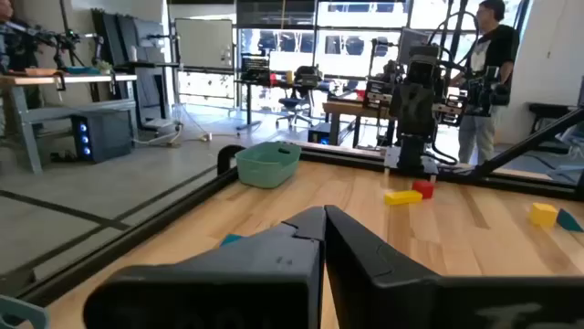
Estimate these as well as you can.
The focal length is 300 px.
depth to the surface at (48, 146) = 3.16 m
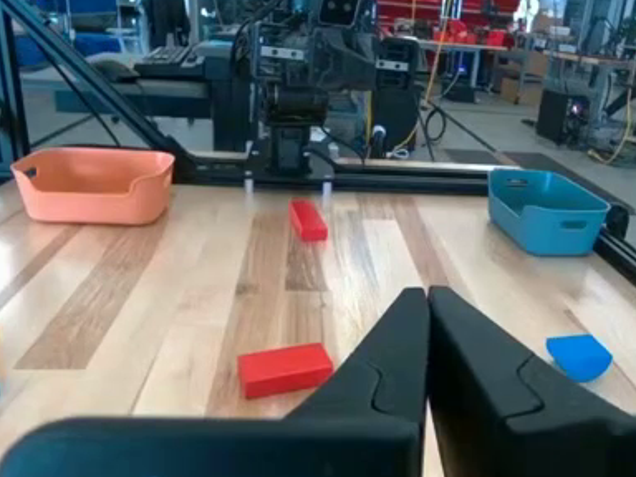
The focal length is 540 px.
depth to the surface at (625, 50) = 3.73 m
